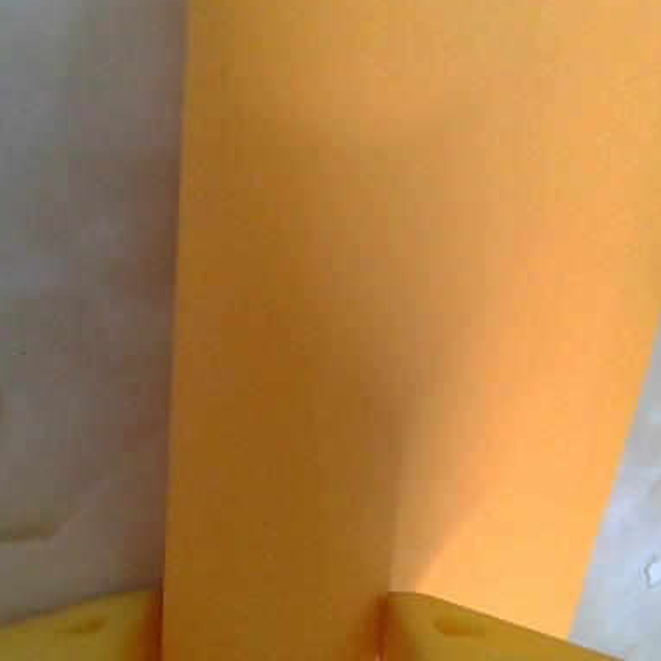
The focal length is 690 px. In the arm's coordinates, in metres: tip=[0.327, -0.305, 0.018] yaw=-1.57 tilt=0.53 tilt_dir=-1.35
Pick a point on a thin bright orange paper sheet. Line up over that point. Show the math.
Thin bright orange paper sheet: at (447, 146)
Going straight down, the gripper lands at: (271, 624)
Error right in the picture ≈ 0.025 m
Error up in the picture ≈ 0.062 m
Picture right, in the arm's axes = (cos(yaw), sin(yaw)) = (cos(-1.57), sin(-1.57)) = (0.001, -1.000)
Picture up, in the arm's axes = (-sin(yaw), cos(yaw)) = (1.000, 0.001)
Move = error right * picture right + error up * picture up = 0.025 * (0.001, -1.000) + 0.062 * (1.000, 0.001) = (0.062, -0.025) m
Goal = tip + move = (0.327, -0.305) + (0.062, -0.025) = (0.389, -0.330) m
Length of the move = sqrt(0.062^2 + (-0.025)^2) = 0.067 m
Lined up already (within 0.02 m)? 0.067 >= 0.02, so no
